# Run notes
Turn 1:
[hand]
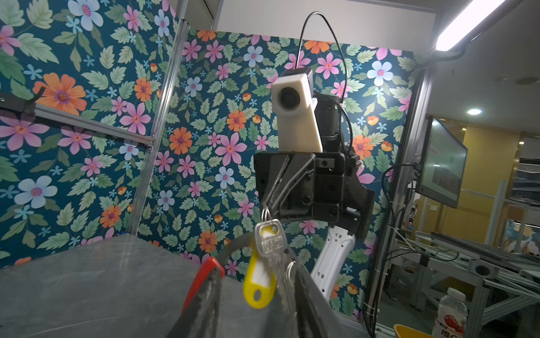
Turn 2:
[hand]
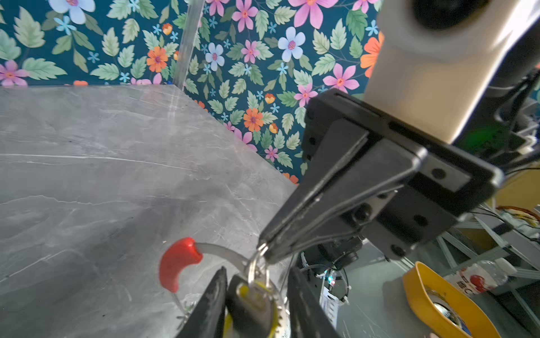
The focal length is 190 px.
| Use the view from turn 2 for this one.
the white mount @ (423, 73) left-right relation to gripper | right |
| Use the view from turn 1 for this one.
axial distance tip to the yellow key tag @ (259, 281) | 2.1 cm |
